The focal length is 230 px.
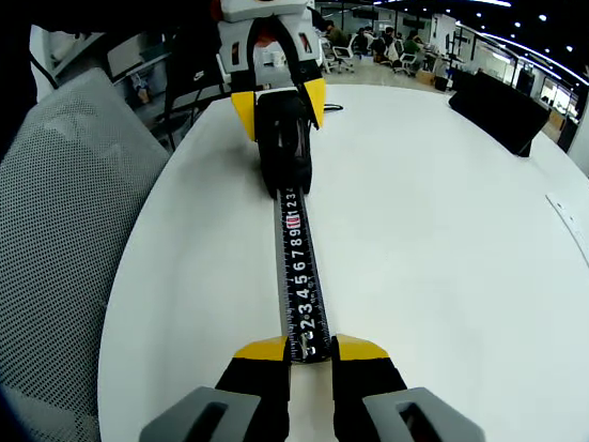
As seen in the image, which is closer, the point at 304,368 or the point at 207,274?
the point at 304,368

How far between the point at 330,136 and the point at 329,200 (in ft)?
0.42

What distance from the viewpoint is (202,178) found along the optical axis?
0.812ft

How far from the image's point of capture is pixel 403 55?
3.33m

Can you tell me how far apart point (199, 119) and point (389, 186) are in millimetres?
381

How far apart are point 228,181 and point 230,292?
130mm

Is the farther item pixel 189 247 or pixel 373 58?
pixel 373 58

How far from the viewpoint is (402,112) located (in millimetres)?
350

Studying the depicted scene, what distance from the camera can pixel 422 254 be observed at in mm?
157

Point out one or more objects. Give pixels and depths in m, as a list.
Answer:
- blade (301, 279): 0.139 m

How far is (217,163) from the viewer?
0.871 feet

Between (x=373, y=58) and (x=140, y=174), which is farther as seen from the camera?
(x=373, y=58)

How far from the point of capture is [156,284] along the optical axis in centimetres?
15.7

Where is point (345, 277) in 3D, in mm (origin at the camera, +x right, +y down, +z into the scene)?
(35, 39, 151)

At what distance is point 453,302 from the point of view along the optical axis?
12.6 cm

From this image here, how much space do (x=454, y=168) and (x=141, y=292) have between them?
0.36 meters

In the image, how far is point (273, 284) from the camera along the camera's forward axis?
15.2 centimetres

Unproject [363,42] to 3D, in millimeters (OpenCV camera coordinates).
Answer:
(1450, -3937, 3650)
